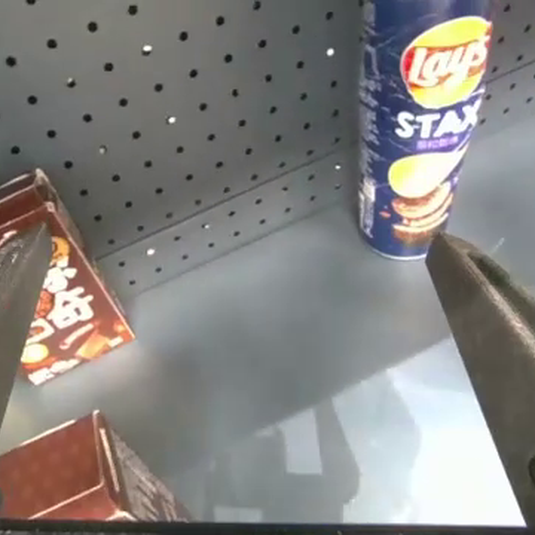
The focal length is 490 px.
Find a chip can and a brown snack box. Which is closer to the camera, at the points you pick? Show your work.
Chip can: at (427, 49), depth: about 25.6 cm
Brown snack box: at (79, 327), depth: about 36.2 cm
Comparison: 25.6 < 36.2
Closer: chip can
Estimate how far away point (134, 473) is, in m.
0.196
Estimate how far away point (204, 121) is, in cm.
33.9
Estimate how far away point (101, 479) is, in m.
0.164
